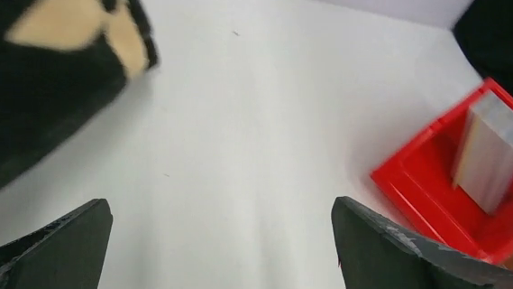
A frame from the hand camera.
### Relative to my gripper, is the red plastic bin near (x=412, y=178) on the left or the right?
right

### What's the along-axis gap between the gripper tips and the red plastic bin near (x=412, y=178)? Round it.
0.12 meters

